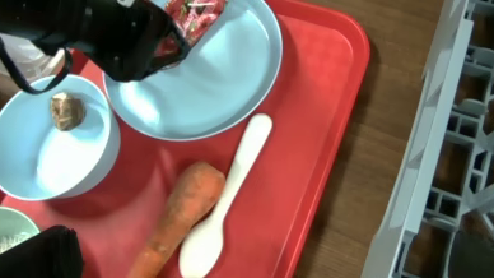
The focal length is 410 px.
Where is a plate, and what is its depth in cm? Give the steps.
Location: (191, 101)
Edges: (135, 129), (274, 14)
Apparent size = √((274 - 135)² + (129 - 14)²) = 180 px
Physical size ≈ 17.7 cm
Depth = focal length · physical size / apparent size = 410 · 17.7 / 180 = 40.3 cm
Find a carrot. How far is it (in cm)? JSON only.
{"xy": [199, 186], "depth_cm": 33.9}
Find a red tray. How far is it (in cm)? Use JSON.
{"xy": [111, 216], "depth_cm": 37.7}
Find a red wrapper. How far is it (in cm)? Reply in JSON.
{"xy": [196, 7], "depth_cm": 39.9}
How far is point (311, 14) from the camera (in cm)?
42.6
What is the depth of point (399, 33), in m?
0.42
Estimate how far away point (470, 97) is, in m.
0.37
